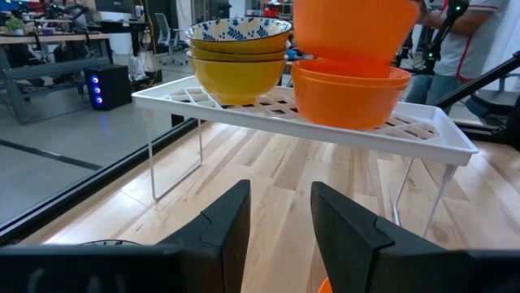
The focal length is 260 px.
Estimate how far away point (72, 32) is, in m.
2.64
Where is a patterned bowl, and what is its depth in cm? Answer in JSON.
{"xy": [237, 29], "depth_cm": 31.0}
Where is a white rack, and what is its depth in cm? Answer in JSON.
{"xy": [425, 133], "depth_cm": 26.8}
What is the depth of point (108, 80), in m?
3.09
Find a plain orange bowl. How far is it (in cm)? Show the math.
Position in the image: (336, 105)
Opposite edges: (295, 99), (393, 107)
Span in the image = √((393 − 295)² + (107 − 99)²) = 98 px
Real span ≈ 9.7 cm
Depth = focal length × real span / span in the image = 260 × 9.7 / 98 = 25.7 cm
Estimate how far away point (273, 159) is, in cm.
50.9
